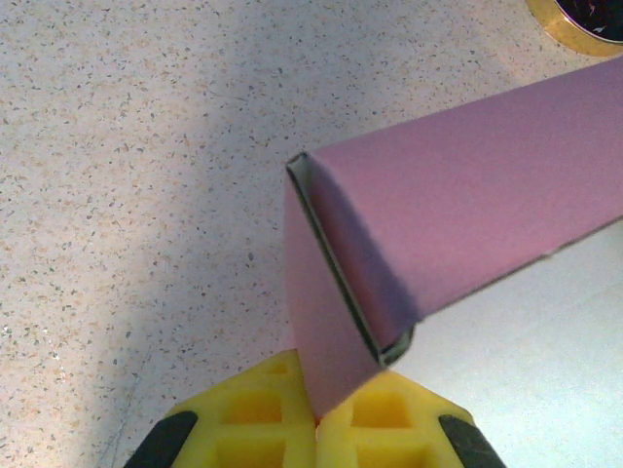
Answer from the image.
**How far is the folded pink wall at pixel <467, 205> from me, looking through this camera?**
approx. 55mm

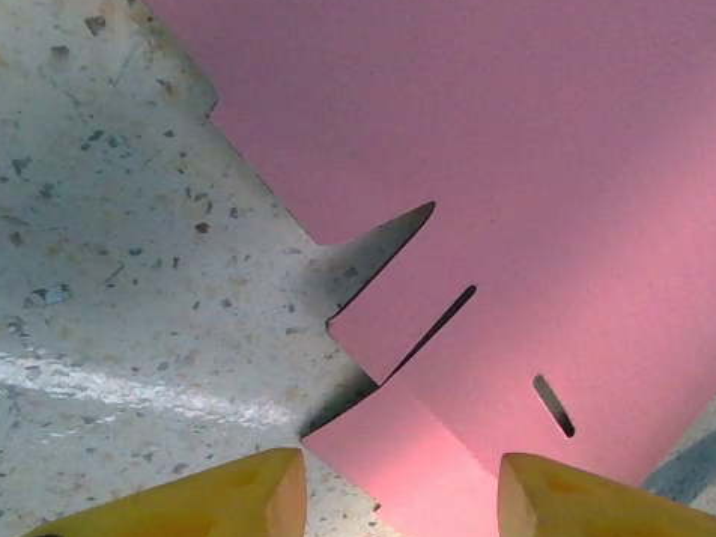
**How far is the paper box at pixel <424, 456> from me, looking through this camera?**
approx. 172mm

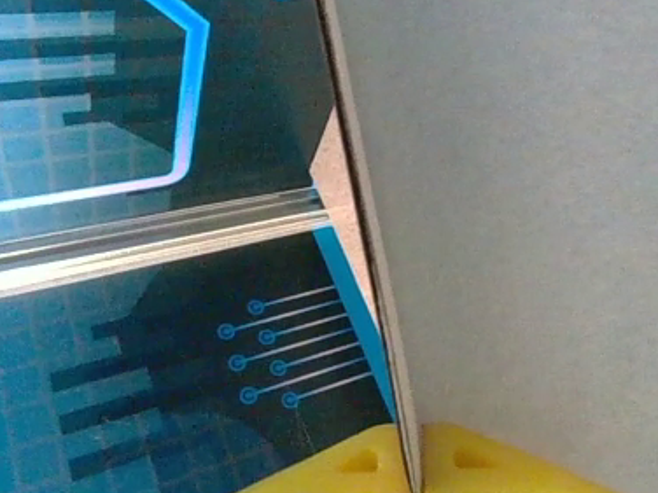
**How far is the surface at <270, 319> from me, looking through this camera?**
approx. 770mm

